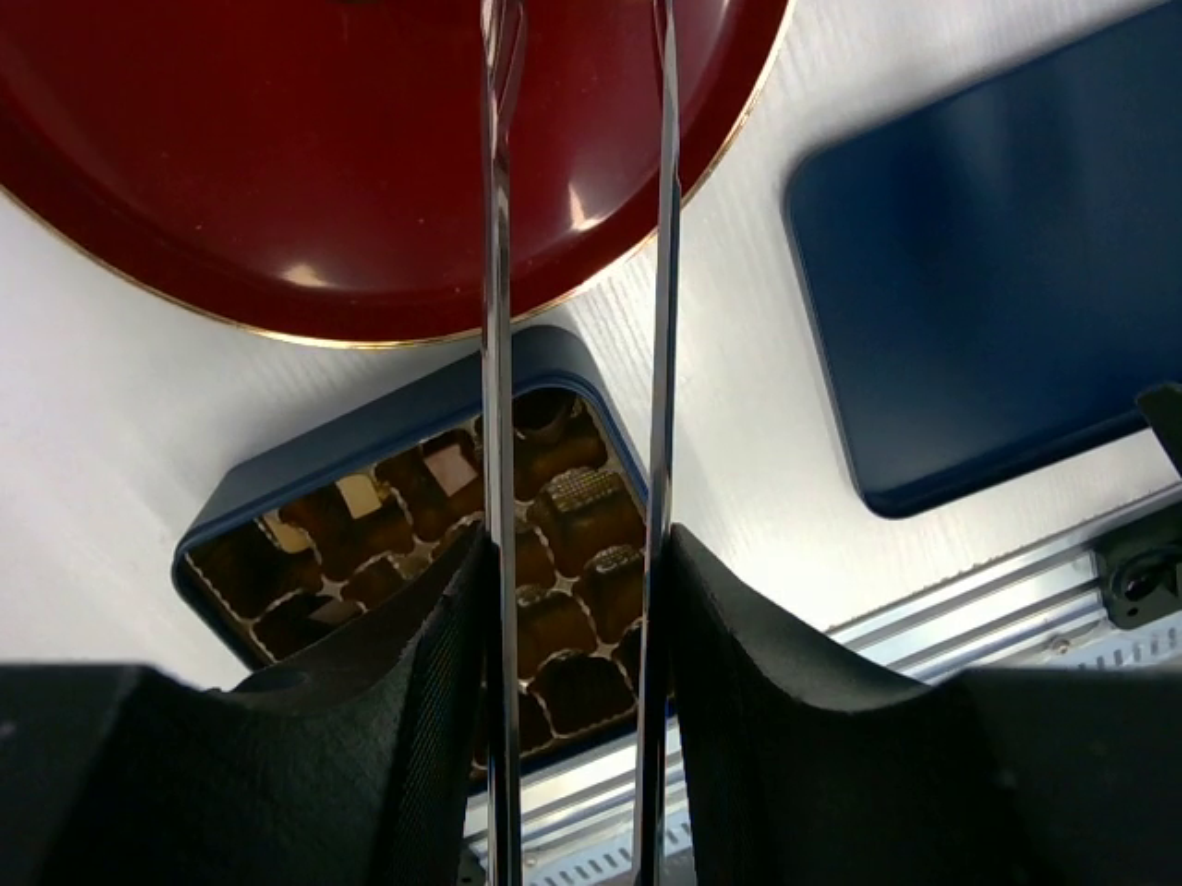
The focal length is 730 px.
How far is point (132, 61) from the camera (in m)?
0.245
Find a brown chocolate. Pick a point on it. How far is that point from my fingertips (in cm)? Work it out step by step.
Where the fingertips would meet: at (576, 536), depth ≈ 14.9 cm
Brown chocolate: at (584, 691), depth ≈ 36.6 cm
Ahead = object depth − fingertip depth = 36.6 − 14.9 = 21.7 cm
Right of the fingertips ≈ -0.1 cm
Down from the fingertips ≈ 10.5 cm
Total distance = √(ahead² + right² + down²) = √(21.7² + (-0.1)² + 10.5²) = 24.1 cm
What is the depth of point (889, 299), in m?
0.315
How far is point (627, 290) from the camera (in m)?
0.303
